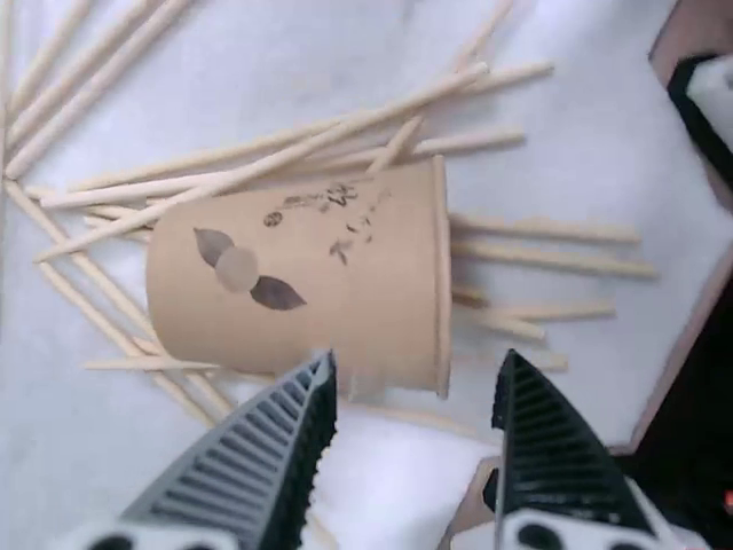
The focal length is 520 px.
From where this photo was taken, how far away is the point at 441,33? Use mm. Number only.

189

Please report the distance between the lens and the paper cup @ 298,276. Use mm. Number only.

138

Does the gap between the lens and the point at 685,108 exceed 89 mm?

yes

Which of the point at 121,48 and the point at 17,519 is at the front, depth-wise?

point at 121,48

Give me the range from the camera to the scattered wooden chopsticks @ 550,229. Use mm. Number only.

199

